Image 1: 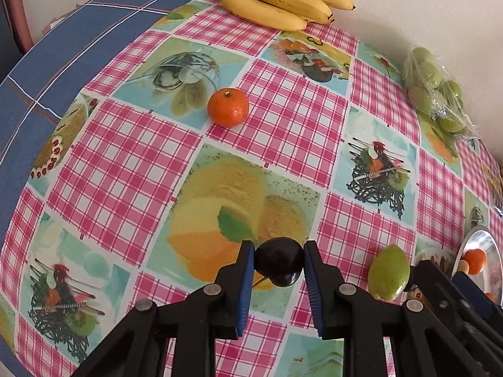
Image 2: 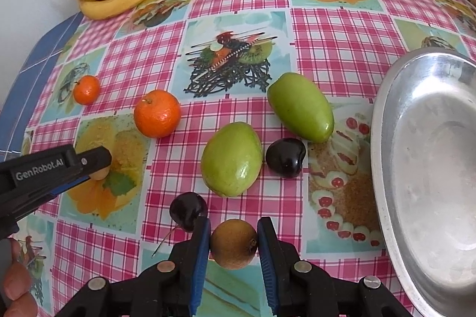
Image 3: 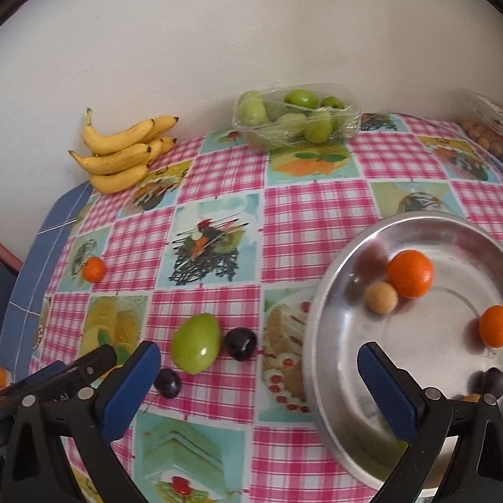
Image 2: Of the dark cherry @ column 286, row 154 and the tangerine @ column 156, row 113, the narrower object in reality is the dark cherry.
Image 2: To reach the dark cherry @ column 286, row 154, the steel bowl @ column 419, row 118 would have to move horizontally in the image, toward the left.
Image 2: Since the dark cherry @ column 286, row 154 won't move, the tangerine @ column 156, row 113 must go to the right in the image to meet it.
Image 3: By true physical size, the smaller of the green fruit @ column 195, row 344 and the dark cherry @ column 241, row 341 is the dark cherry.
